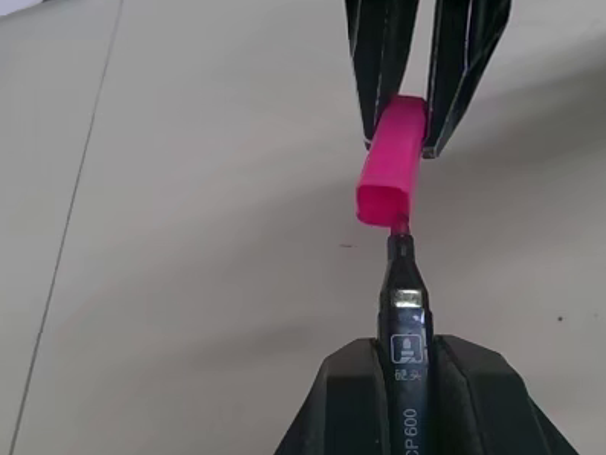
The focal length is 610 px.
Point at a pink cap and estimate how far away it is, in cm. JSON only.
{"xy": [383, 197], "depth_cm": 11.8}
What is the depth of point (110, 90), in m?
0.432
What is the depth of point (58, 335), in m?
0.297
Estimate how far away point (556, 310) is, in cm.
22.9
